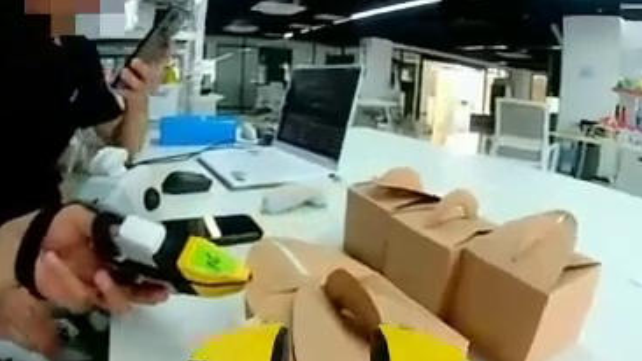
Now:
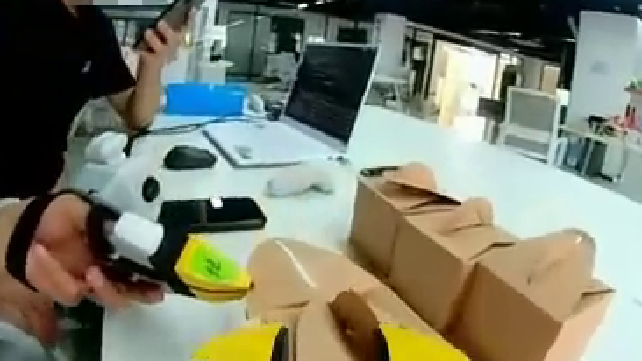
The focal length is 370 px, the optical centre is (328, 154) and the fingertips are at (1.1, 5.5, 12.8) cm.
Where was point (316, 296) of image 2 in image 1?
[310, 282]
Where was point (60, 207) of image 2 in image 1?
[66, 216]
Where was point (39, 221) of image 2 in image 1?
[46, 231]
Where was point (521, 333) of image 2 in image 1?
[511, 311]
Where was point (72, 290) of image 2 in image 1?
[81, 294]
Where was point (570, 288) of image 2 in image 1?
[554, 263]
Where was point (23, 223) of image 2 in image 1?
[30, 235]
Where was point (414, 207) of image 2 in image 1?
[402, 207]
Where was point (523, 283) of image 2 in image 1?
[508, 262]
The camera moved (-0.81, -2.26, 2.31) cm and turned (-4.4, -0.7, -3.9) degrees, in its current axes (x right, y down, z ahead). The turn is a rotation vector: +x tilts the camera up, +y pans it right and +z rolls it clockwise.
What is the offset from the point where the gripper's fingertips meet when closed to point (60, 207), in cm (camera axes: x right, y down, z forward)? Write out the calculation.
Same point in image 1: (66, 216)
Lens distortion: large, but it has little effect on this depth
With the camera's turn undone = (66, 216) rotated by (4.4, 0.7, 3.9) degrees = (72, 169)
Disparity in y = 169 - 207 = -38 px
Pixels from centre = 169 - 154 = 15 px
Depth = (focal length × move down - pixels from centre × move ahead) / disparity = (370 × (-2.26) - 15 × 2.31) / (-38) = (-836.2 - 34.65) / (-38) = -870.85 / (-38) = 22.9 cm
Right of the camera ≈ -20.7 cm
Down from the camera ≈ 4.1 cm
From the fingertips = (right, down, depth) - fingertips = (-20.7, 4.1, 22.9) - (1.1, 5.5, 12.8) = (-21.8, -1.4, 10.1) cm
Would the fingertips close on that exact spot? no
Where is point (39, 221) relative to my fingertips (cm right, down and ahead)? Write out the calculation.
Same point in image 1: (46, 231)
Lens distortion: too large to triangulate
Depth by eye ≈ 21.8 cm
Right of the camera ≈ -22.3 cm
Down from the camera ≈ 5.2 cm
From the fingertips = (right, down, depth) - fingertips = (-22.3, 5.2, 21.8) - (1.1, 5.5, 12.8) = (-23.4, -0.3, 9.0) cm
Would the fingertips close on that exact spot? no
